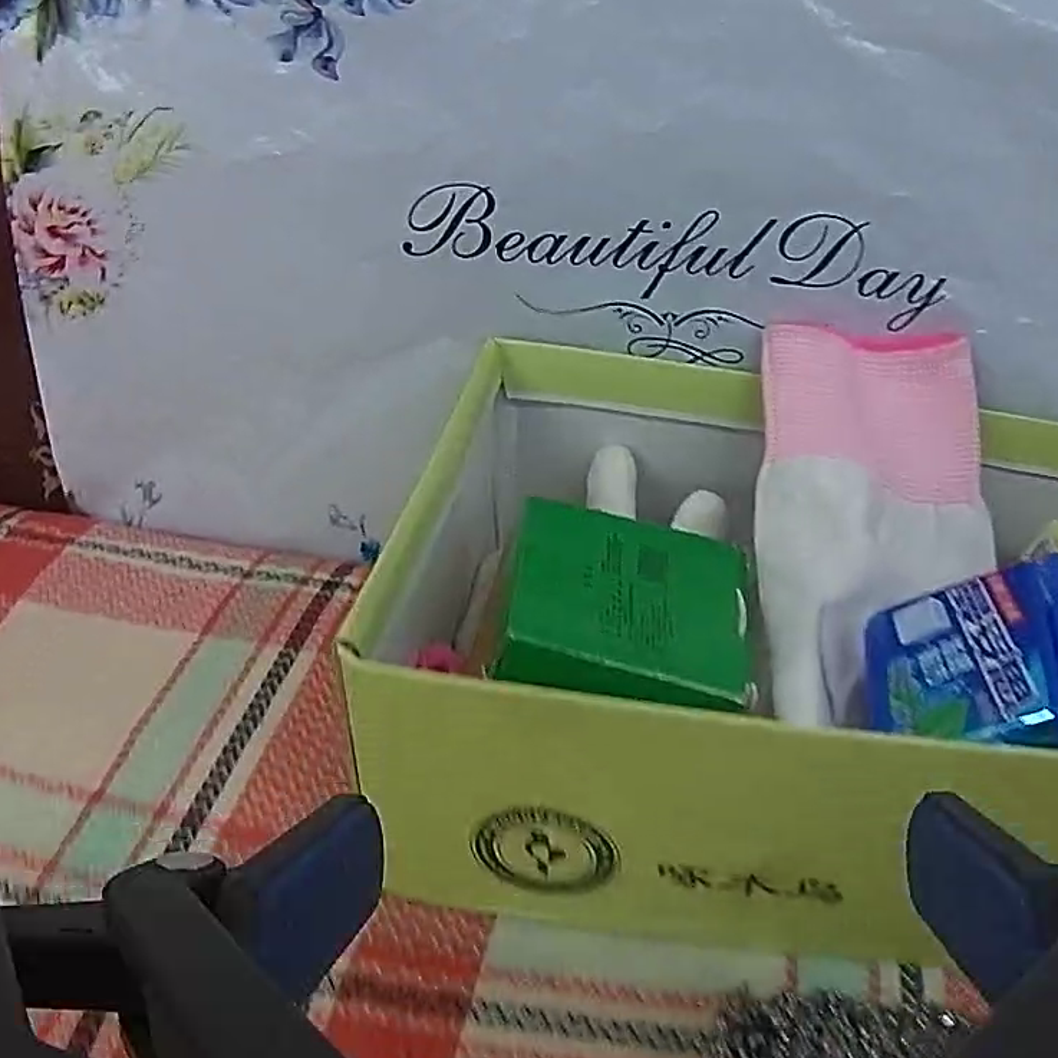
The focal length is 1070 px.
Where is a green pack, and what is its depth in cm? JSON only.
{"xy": [630, 606], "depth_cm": 27.1}
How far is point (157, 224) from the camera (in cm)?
32.9
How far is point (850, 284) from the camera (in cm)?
32.9
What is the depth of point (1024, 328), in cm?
33.0
